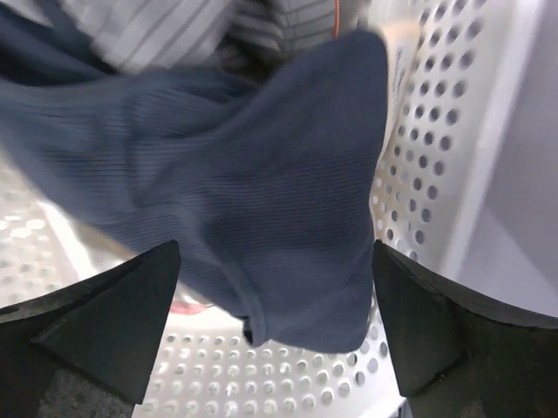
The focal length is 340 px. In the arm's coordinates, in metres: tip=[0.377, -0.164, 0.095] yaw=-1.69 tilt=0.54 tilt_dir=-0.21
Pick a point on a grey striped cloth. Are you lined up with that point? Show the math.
Grey striped cloth: at (192, 26)
Spot straight below the gripper: (273, 240)
Error right in the picture ~ -0.028 m
Error up in the picture ~ 0.087 m
Picture right, in the arm's axes = (cos(yaw), sin(yaw)) = (cos(-1.69), sin(-1.69)) = (-0.119, -0.993)
Picture up, in the arm's axes = (-sin(yaw), cos(yaw)) = (0.993, -0.119)
Move = error right * picture right + error up * picture up = -0.028 * (-0.119, -0.993) + 0.087 * (0.993, -0.119) = (0.090, 0.017) m
Target = tip + move = (0.377, -0.164) + (0.090, 0.017) = (0.467, -0.147) m
Distance to move = sqrt(0.090**2 + 0.017**2) = 0.092 m
Lined up (within 0.02 m)? 0.092 >= 0.02, so no
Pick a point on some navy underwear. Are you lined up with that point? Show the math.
Navy underwear: at (261, 192)
Spot straight below the gripper: (273, 240)
Error right in the picture ~ -0.005 m
Error up in the picture ~ 0.024 m
Picture right, in the arm's axes = (cos(yaw), sin(yaw)) = (cos(-1.69), sin(-1.69)) = (-0.119, -0.993)
Picture up, in the arm's axes = (-sin(yaw), cos(yaw)) = (0.993, -0.119)
Move = error right * picture right + error up * picture up = -0.005 * (-0.119, -0.993) + 0.024 * (0.993, -0.119) = (0.024, 0.002) m
Target = tip + move = (0.377, -0.164) + (0.024, 0.002) = (0.401, -0.162) m
Distance to move = sqrt(0.024**2 + 0.002**2) = 0.024 m
Lined up (within 0.02 m)? 0.024 >= 0.02, so no
